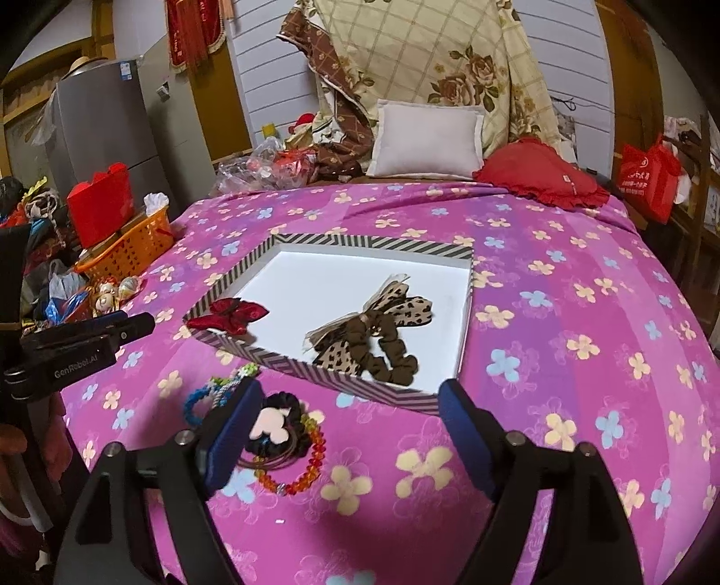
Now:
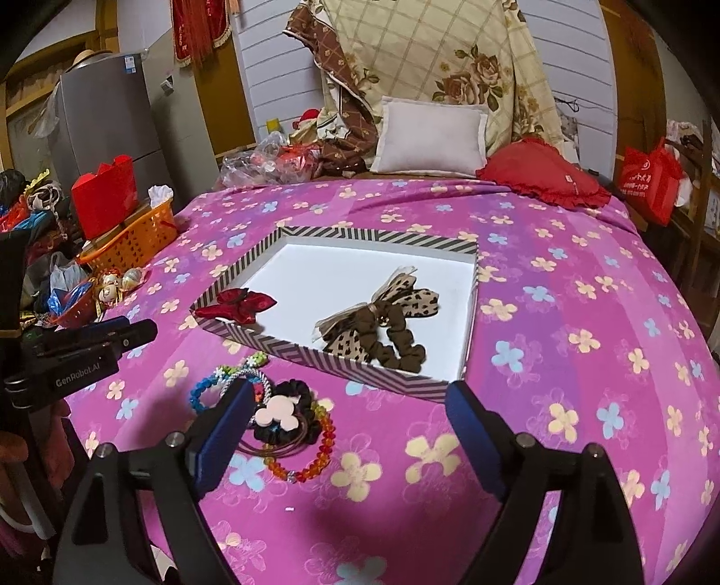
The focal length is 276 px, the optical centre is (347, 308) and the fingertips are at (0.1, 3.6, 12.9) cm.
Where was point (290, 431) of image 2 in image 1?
[280, 444]
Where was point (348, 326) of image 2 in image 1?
[339, 336]
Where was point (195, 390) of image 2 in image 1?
[188, 401]
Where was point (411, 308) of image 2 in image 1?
[403, 317]
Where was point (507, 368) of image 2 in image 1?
[503, 378]
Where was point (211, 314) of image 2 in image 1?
[203, 325]
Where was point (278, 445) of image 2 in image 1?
[269, 458]
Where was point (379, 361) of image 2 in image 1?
[369, 372]
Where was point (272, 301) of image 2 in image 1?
[264, 311]
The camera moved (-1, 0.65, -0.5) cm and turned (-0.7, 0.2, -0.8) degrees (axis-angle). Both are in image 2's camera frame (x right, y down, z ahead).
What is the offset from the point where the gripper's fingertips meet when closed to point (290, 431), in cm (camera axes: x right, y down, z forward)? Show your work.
Same point in image 1: (280, 444)
Lens distortion: too large to triangulate
Depth by eye ≈ 20.2 cm
Right of the camera ≈ -4.5 cm
Down from the camera ≈ 9.9 cm
Offset = (right, down, depth) - fingertips = (-4.5, 9.9, 20.2) - (0.1, 3.6, 12.9) = (-4.6, 6.3, 7.3) cm
Is that point where the fingertips would close? no
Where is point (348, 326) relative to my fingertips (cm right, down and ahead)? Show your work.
Same point in image 1: (339, 336)
Lens distortion: small
Without the rotation = (339, 336) rotated by (0.7, -0.2, 0.8) degrees = (338, 332)
Parallax in x = 338 - 348 = -10 px
Pixels from centre = 338 - 347 = -9 px
Depth = (focal length · move right - pixels from centre · move ahead) / parallax = (276 · (-1) - (-9) · (-0.5)) / (-10) = (-276 - 4.5) / (-10) = -280.5 / (-10) = 28.1 cm
Right of the camera = (x - centre x) · depth / focal length = (348 - 347) · 28.1 / 276 = 0.1 cm
Down from the camera = (y - centre y) · depth / focal length = (326 - 308) · 28.1 / 276 = 1.8 cm
Offset = (right, down, depth) - fingertips = (0.1, 1.8, 28.1) - (0.1, 3.6, 12.9) = (0.0, -1.8, 15.2) cm
Is that point where the fingertips would close? no
